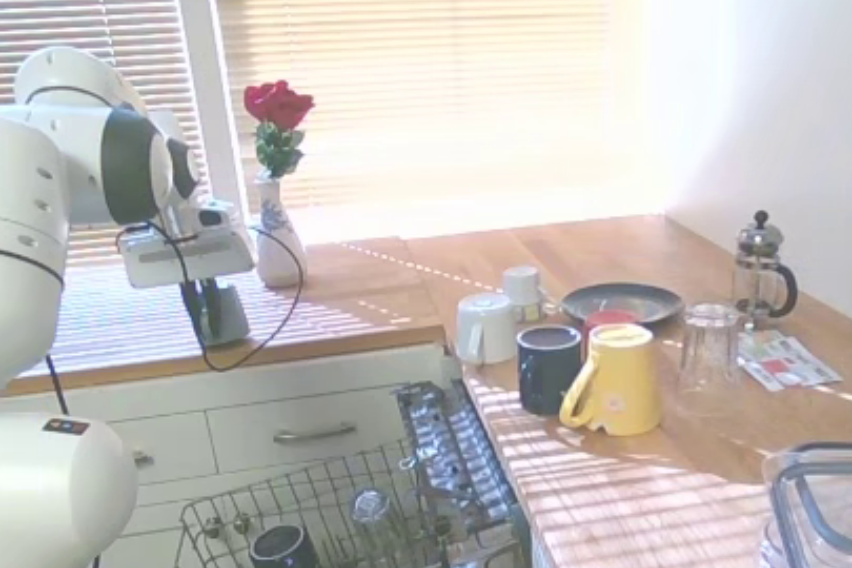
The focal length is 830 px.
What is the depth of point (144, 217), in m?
0.770
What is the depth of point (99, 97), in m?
0.792
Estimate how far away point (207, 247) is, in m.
1.256
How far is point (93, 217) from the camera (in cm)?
75.6
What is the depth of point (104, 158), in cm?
72.0
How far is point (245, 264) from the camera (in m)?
1.262
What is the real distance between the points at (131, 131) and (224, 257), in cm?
53.5
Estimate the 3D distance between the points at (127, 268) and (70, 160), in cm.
58.1
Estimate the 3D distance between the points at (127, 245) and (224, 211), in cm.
16.2
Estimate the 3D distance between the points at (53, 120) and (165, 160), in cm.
9.5
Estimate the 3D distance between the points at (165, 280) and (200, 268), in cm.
6.1
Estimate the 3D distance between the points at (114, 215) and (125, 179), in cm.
4.1
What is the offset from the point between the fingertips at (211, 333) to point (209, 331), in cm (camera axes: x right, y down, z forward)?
-0.2, -0.3, -0.4
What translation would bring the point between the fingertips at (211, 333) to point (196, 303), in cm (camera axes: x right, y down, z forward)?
-1.3, -4.5, -3.0
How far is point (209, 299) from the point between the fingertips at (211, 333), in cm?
6.2
